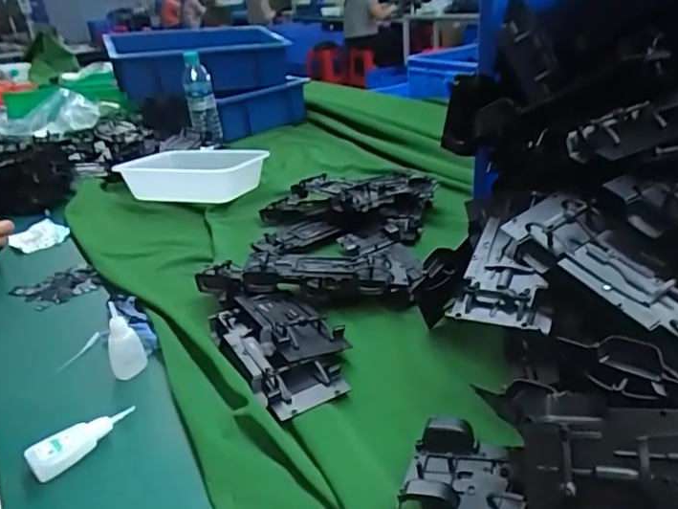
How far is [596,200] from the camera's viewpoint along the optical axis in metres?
0.437

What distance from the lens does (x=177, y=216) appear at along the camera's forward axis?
952 millimetres

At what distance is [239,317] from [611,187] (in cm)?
39.7

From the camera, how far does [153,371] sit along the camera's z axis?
584 mm

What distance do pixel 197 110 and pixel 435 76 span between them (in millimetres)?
982

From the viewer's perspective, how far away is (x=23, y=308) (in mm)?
728

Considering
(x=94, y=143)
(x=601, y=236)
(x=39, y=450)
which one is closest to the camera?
(x=601, y=236)

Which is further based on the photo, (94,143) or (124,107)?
(124,107)

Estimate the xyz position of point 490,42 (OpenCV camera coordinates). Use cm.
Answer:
(14.7, -20.6, 52.1)

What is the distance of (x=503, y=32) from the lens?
20.22 inches

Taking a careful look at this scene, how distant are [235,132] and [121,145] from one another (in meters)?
0.383

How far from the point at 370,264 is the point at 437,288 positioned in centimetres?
10.4

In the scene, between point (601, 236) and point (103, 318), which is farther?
point (103, 318)

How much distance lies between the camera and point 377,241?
30.31 inches

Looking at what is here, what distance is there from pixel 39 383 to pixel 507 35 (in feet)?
1.915

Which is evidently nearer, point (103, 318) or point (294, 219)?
point (103, 318)

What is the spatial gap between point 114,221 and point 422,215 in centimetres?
51.0

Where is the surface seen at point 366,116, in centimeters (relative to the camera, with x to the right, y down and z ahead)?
(9.2, -44.9, 176.9)

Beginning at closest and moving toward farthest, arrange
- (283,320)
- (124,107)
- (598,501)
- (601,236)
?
(598,501) < (601,236) < (283,320) < (124,107)

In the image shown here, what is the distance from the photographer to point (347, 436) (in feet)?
1.547

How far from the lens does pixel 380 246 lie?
75.8cm

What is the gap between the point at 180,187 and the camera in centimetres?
96.9

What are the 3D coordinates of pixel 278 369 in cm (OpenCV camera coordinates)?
(-5.6, 10.8, 51.4)
